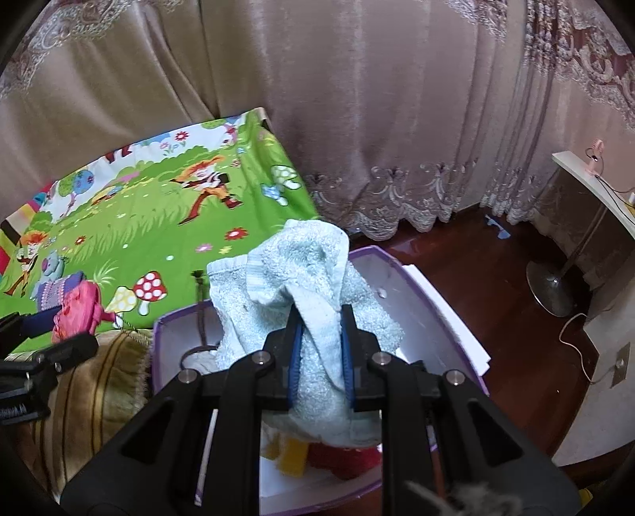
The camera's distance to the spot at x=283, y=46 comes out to 472 millimeters.
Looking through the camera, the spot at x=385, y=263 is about 312 millimeters away.
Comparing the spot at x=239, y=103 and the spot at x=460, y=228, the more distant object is the spot at x=460, y=228.
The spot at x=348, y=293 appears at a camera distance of 120 millimeters.
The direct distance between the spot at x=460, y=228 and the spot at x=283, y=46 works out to 1316 millimeters.
